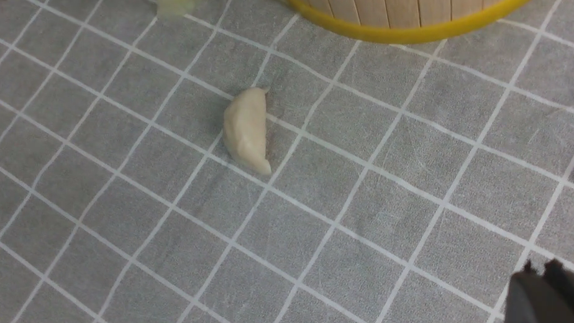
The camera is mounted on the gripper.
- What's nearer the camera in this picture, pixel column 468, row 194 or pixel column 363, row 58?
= pixel column 468, row 194
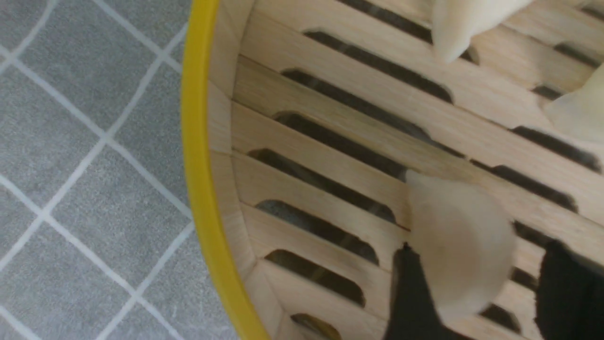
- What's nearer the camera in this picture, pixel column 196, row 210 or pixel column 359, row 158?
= pixel column 196, row 210
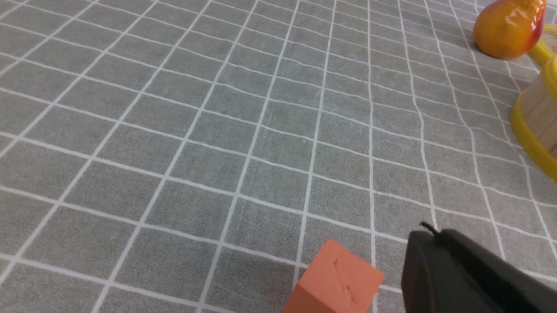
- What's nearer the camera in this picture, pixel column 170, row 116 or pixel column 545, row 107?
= pixel column 170, row 116
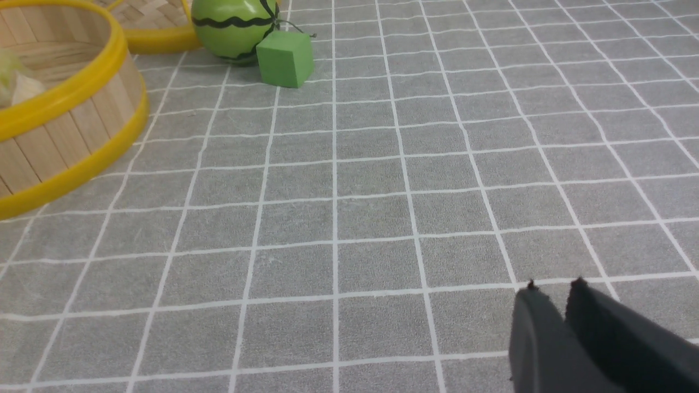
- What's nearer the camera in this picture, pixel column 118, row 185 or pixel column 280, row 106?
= pixel column 118, row 185
